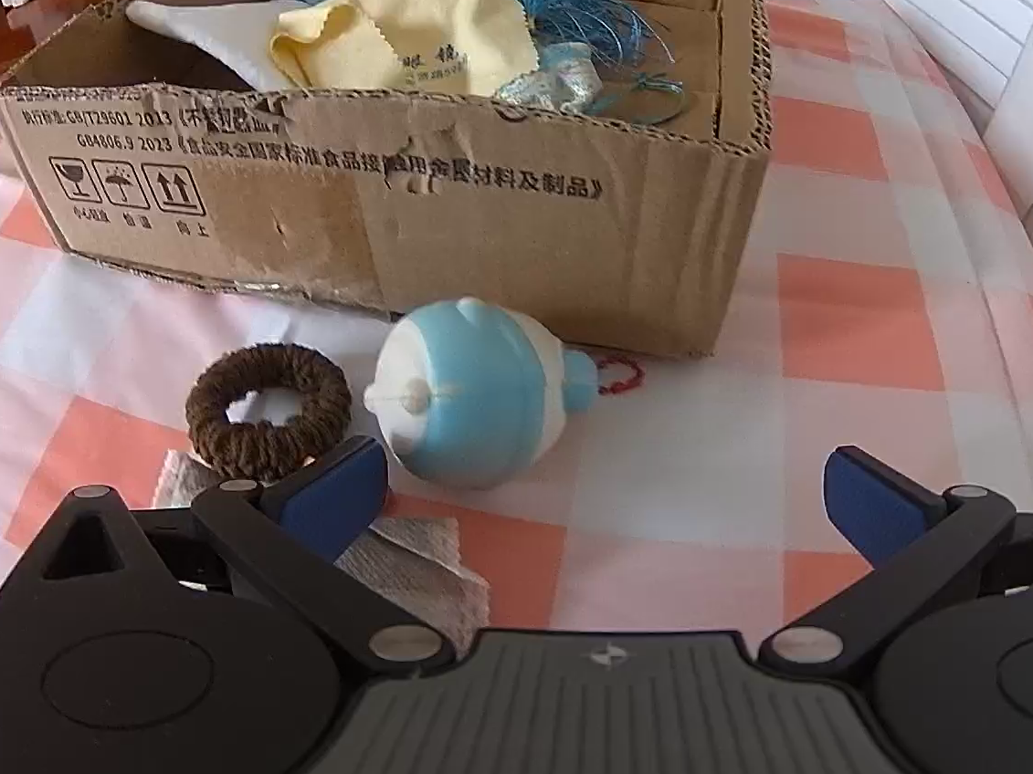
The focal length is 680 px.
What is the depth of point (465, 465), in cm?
14.3
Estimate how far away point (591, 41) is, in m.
0.277
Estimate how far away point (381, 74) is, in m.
0.226
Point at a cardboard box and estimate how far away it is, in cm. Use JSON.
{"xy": [380, 201], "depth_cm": 16.1}
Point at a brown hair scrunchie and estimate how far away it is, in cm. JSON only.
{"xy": [263, 452], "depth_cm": 14.5}
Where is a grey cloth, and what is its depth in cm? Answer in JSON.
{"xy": [405, 559], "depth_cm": 13.7}
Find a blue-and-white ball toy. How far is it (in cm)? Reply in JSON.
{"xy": [471, 394], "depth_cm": 14.0}
